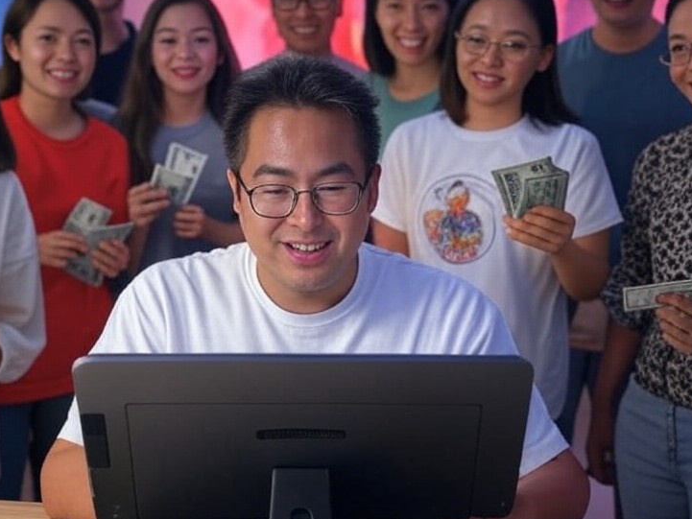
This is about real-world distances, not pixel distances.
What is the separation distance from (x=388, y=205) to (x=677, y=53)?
81 centimetres

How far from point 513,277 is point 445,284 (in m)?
0.79

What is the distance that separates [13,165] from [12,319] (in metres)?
0.37

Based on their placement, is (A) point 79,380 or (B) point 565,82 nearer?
(A) point 79,380

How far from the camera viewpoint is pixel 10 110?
2.97 m

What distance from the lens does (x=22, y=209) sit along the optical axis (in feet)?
7.90

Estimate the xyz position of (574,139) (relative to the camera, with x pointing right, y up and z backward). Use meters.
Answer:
(0.59, 0.31, -2.62)

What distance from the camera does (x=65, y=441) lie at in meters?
1.70

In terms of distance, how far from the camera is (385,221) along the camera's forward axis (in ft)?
8.90

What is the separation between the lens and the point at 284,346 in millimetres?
1736

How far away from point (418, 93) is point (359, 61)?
2.22 metres

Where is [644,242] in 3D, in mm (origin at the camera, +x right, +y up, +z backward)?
(737, 43, -2531)

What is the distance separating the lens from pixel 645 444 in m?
2.35

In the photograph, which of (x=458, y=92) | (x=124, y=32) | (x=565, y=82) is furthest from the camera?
(x=124, y=32)

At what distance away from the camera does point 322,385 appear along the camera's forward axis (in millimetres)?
1213

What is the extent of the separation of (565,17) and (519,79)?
2794 mm

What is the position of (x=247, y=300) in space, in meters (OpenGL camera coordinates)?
(-0.17, -0.07, -1.77)

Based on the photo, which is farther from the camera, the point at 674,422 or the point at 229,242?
the point at 229,242

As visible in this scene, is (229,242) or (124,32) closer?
(229,242)

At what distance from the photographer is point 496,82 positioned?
2612 millimetres

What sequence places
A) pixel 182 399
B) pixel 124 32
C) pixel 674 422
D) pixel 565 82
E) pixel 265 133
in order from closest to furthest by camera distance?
pixel 182 399 → pixel 265 133 → pixel 674 422 → pixel 565 82 → pixel 124 32

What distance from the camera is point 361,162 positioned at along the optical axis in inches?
65.6

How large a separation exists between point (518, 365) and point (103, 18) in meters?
2.87
